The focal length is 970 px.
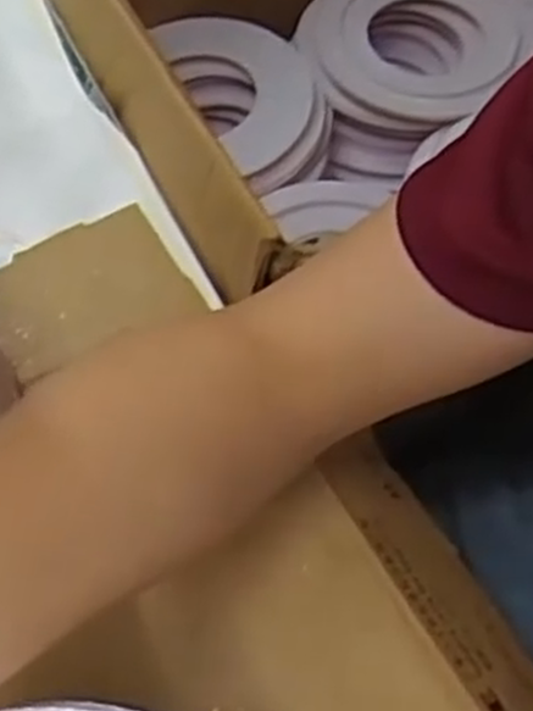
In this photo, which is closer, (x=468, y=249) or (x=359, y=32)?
(x=468, y=249)

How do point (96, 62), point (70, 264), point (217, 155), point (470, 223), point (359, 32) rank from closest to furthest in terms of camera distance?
point (470, 223) < point (217, 155) < point (70, 264) < point (96, 62) < point (359, 32)

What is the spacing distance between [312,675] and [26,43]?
0.423m

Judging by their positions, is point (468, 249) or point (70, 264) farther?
point (70, 264)

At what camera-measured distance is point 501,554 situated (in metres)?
0.570

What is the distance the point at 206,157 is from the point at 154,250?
66 mm

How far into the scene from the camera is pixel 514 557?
566mm

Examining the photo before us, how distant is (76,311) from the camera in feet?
1.635

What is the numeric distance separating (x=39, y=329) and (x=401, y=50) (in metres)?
0.586

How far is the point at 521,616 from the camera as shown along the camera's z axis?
1.837 ft

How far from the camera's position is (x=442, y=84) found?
31.88 inches

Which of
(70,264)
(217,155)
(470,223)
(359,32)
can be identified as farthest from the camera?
(359,32)

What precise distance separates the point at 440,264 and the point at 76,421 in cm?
13.5

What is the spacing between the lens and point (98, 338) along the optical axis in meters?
0.493

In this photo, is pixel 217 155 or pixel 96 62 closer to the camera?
pixel 217 155

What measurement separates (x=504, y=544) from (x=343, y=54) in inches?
18.28

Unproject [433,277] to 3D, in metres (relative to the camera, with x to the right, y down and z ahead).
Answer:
(0.058, -0.028, 0.342)

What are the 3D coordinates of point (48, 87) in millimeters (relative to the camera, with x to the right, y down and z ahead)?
(-135, -166, 583)

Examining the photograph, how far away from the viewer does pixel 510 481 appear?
61.2 centimetres

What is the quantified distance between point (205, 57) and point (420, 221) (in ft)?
1.801

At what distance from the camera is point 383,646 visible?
0.418 meters

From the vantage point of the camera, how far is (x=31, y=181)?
54.8 cm

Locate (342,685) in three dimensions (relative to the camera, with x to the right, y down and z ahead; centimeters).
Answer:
(3.0, 13.3, 41.0)
